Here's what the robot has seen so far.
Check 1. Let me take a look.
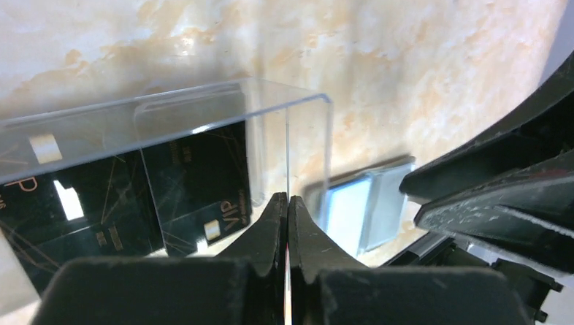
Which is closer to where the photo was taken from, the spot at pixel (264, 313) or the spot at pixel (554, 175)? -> Between the spot at pixel (264, 313) and the spot at pixel (554, 175), the one closer to the camera is the spot at pixel (264, 313).
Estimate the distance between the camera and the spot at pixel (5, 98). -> Seen from the camera, the spot at pixel (5, 98) lies at a depth of 12.5 centimeters.
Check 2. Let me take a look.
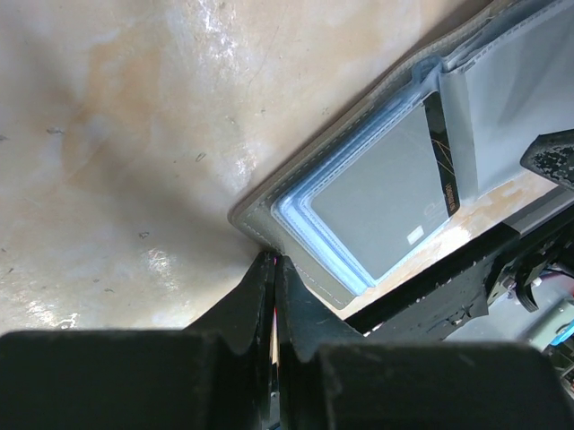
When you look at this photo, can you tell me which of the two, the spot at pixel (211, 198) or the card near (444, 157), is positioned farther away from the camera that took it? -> Looking at the spot at pixel (211, 198) and the card near (444, 157), the one further back is the card near (444, 157).
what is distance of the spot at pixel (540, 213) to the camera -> The distance between the camera and the spot at pixel (540, 213) comes out to 30.2 centimeters.
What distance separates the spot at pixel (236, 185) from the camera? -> In this image, the depth of the spot at pixel (236, 185) is roughly 11.8 centimeters.
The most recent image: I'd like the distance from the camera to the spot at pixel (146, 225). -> The distance from the camera to the spot at pixel (146, 225) is 11.0 centimeters.
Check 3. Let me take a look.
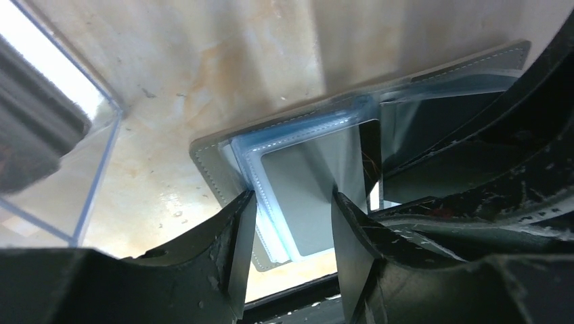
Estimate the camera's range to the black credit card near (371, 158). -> The z-distance from the camera to the black credit card near (371, 158) is 14.2 centimeters.
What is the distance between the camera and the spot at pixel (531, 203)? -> Looking through the camera, the spot at pixel (531, 203) is about 7.3 centimeters away.
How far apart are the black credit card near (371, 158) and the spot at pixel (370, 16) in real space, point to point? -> The spot at pixel (370, 16) lies at a distance from the black credit card near (371, 158) of about 6.3 centimeters.
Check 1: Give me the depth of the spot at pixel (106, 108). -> The spot at pixel (106, 108) is at a depth of 14.8 centimeters.
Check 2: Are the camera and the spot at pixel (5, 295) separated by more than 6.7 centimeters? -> yes
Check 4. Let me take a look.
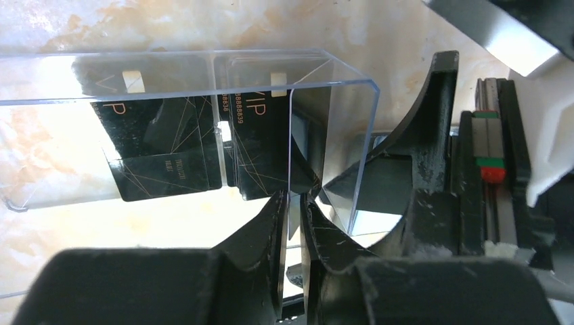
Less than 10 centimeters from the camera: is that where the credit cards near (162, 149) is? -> no
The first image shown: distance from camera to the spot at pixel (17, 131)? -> Looking through the camera, the spot at pixel (17, 131) is about 12.9 centimeters away.
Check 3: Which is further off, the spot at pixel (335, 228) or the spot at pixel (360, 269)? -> Of the spot at pixel (335, 228) and the spot at pixel (360, 269), the more remote from the camera is the spot at pixel (335, 228).
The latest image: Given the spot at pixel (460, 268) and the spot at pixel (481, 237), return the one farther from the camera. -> Comparing how far the spot at pixel (460, 268) and the spot at pixel (481, 237) are from the camera, the farther is the spot at pixel (481, 237).
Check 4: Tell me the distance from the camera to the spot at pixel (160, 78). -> The estimated depth of the spot at pixel (160, 78) from the camera is 12.2 centimeters.
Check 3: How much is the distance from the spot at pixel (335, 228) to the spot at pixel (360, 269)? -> As the crow flies, the spot at pixel (335, 228) to the spot at pixel (360, 269) is 4.6 centimeters.
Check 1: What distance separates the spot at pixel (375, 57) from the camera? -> The estimated depth of the spot at pixel (375, 57) from the camera is 25.7 centimeters.
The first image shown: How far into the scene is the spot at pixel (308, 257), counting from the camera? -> From the look of it, the spot at pixel (308, 257) is 7.6 centimeters from the camera.
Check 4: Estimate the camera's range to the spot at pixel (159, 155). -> The image puts the spot at pixel (159, 155) at a depth of 15.4 centimeters.
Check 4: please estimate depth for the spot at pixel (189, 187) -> From where the picture was taken, the spot at pixel (189, 187) is about 17.2 centimeters away.
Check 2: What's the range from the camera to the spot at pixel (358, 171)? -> The spot at pixel (358, 171) sits 12.9 centimeters from the camera.
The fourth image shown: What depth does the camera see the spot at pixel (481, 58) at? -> The camera sees the spot at pixel (481, 58) at a depth of 20.0 centimeters.
